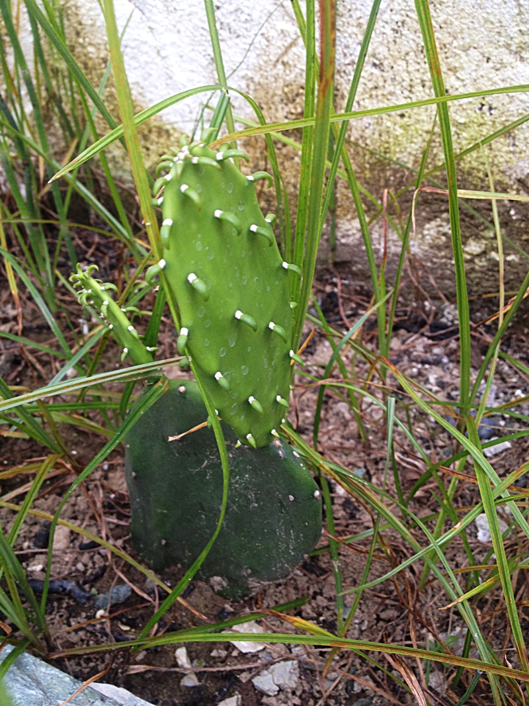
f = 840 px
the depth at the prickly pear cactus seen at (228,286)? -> about 16.0 inches
